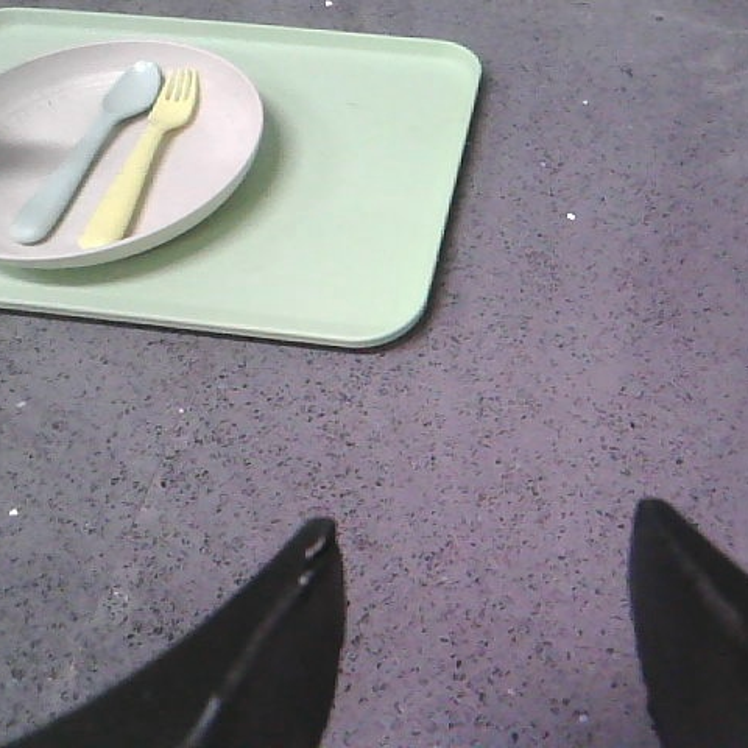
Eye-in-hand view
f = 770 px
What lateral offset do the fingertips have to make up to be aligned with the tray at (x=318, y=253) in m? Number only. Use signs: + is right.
-0.095

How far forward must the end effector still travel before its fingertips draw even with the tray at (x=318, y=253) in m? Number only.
0.325

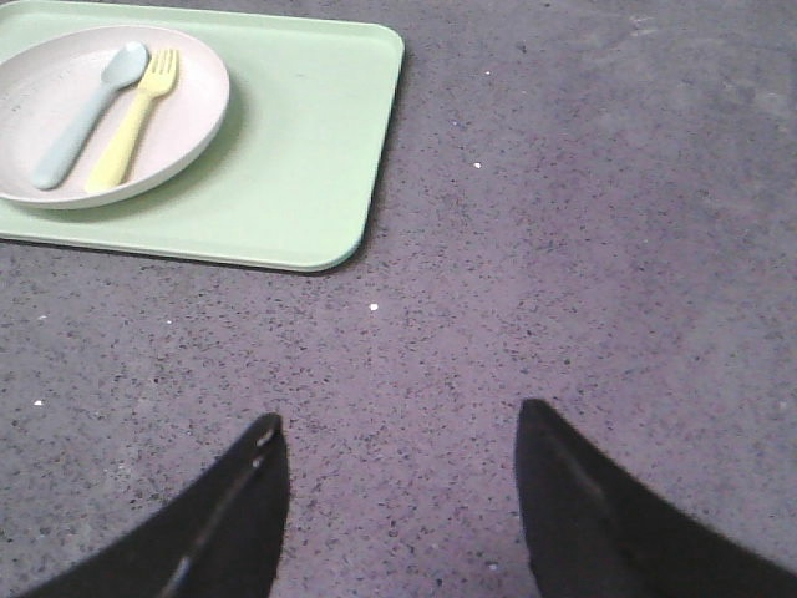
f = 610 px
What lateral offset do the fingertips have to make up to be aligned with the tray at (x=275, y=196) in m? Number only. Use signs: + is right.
-0.089

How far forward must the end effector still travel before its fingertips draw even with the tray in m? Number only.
0.327

